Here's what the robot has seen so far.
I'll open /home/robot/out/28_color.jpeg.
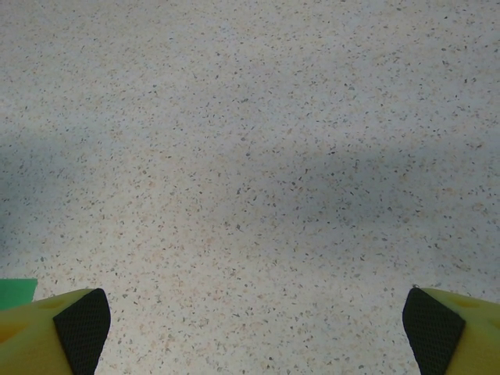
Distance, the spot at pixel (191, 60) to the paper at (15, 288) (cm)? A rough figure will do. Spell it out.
Twenty-eight centimetres.
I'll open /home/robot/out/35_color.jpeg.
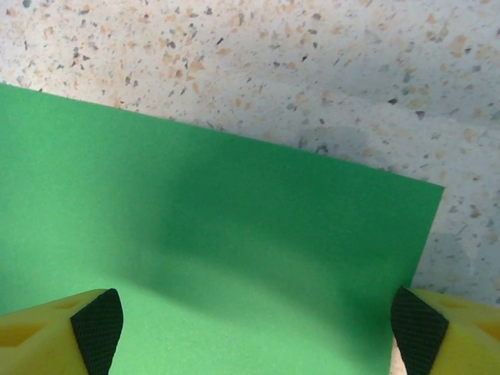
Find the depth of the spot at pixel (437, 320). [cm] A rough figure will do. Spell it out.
Seven centimetres.
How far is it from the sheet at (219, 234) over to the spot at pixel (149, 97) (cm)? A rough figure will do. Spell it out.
Five centimetres.
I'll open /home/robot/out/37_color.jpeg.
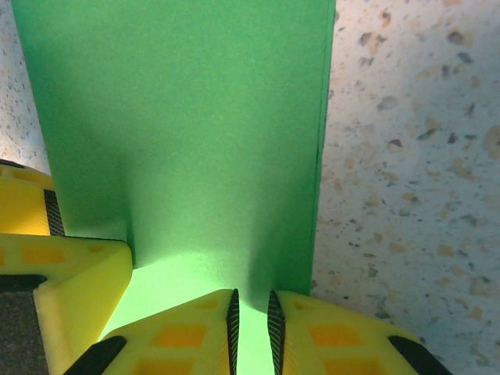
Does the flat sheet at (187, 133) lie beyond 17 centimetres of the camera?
No.
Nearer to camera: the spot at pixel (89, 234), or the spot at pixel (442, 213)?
The spot at pixel (442, 213).
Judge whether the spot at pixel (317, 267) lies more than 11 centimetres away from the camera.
No.
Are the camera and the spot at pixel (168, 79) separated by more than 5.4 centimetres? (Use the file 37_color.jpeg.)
Yes.
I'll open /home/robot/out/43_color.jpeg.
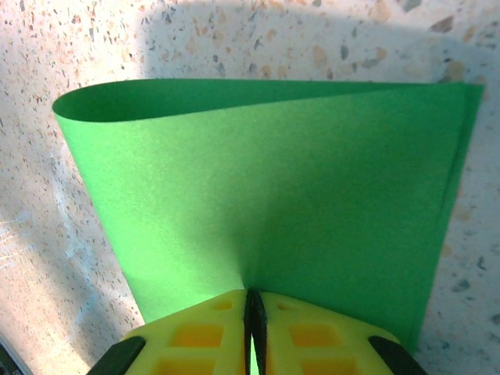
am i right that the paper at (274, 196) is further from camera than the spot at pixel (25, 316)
No.
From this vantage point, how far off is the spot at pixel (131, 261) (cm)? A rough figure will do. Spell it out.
Eleven centimetres.
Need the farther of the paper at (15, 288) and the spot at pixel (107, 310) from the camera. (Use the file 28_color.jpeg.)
The paper at (15, 288).
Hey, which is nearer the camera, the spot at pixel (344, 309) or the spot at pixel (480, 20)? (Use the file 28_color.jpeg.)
The spot at pixel (344, 309).
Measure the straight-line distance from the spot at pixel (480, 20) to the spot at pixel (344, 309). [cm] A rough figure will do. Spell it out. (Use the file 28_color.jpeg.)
Twenty-nine centimetres.
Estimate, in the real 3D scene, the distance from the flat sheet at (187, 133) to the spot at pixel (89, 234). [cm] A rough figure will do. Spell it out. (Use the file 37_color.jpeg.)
Six centimetres.
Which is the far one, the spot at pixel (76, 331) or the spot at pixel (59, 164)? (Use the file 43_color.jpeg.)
The spot at pixel (76, 331).
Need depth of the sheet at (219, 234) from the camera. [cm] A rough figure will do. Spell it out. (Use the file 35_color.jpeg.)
Ten centimetres.
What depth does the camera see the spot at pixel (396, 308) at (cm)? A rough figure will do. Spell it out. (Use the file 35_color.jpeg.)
Nine centimetres.
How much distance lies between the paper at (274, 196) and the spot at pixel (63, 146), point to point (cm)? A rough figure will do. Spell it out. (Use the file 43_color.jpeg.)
Twelve centimetres.
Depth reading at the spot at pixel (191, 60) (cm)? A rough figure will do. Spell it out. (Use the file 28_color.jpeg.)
Thirty-four centimetres.
